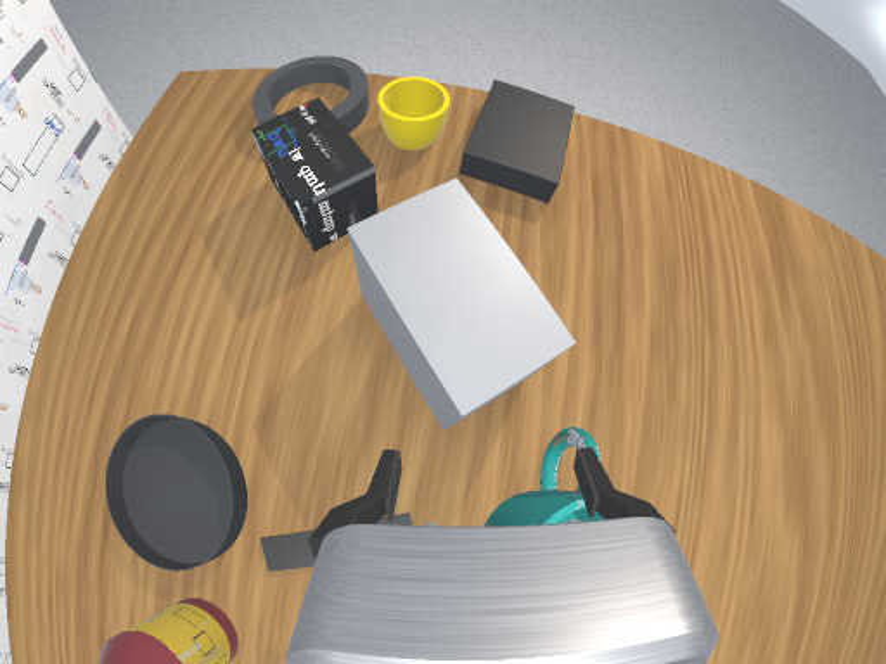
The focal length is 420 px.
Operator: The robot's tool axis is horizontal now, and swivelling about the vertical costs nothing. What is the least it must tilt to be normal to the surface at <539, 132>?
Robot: about 90°
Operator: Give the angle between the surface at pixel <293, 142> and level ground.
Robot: about 0°
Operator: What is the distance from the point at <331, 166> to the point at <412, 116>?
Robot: about 12.9cm
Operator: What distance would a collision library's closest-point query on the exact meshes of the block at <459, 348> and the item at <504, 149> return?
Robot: about 7.5cm
